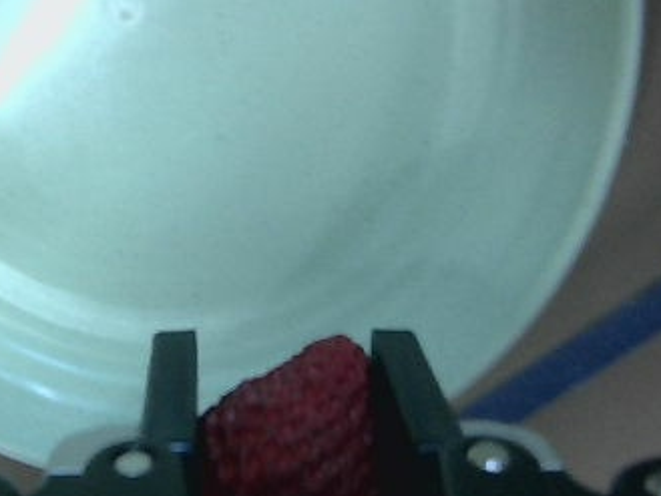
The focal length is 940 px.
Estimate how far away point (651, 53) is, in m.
0.183
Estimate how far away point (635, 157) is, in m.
0.189
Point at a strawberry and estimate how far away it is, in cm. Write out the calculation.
Location: (290, 478)
Endpoints: (204, 483), (372, 468)
Size in the image = sqrt((372 - 204)^2 + (483 - 468)^2) = 169 px
Physical size: about 2.0 cm
Distance = focal length * physical size / size in the image = 940 * 2.0 / 169 = 11.1 cm
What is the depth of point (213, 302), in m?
0.210
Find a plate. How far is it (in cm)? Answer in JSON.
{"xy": [93, 21], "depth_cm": 20.1}
